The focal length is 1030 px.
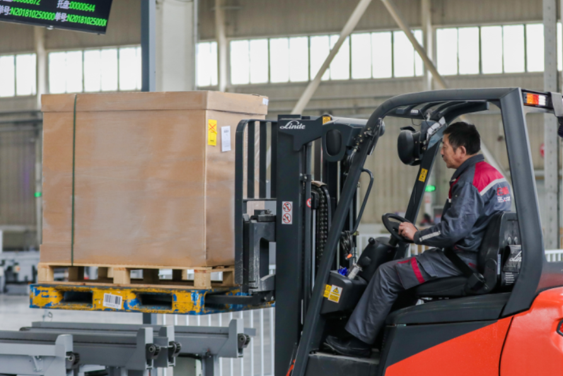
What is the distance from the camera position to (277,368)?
233 inches

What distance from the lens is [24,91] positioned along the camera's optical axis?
119 ft

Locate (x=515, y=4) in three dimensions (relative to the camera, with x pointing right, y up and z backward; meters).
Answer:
(6.75, 5.31, -29.63)

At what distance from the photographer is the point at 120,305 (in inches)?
247

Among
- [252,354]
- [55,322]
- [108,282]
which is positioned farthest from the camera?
[252,354]

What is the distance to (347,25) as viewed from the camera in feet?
59.3

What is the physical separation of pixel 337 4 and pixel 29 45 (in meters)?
11.0

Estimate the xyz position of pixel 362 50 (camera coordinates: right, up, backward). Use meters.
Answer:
(2.48, 4.21, -31.55)

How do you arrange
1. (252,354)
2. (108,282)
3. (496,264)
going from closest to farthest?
(496,264)
(108,282)
(252,354)

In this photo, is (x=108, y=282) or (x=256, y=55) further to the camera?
(x=256, y=55)

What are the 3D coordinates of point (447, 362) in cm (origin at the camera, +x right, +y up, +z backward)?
(85, -90, -526)

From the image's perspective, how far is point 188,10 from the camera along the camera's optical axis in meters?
15.8

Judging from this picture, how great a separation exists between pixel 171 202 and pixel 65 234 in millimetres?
776

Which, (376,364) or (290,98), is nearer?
(376,364)

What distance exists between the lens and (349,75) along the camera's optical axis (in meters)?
31.7

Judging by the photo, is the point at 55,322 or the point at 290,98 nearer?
the point at 55,322

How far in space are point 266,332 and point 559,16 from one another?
7.01 metres

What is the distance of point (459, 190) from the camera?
529 cm

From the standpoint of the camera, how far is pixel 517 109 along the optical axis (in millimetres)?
5189

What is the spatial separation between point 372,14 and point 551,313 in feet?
87.7

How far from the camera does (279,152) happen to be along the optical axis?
5.94 metres

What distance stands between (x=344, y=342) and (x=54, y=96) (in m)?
2.44

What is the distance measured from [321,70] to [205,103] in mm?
12717
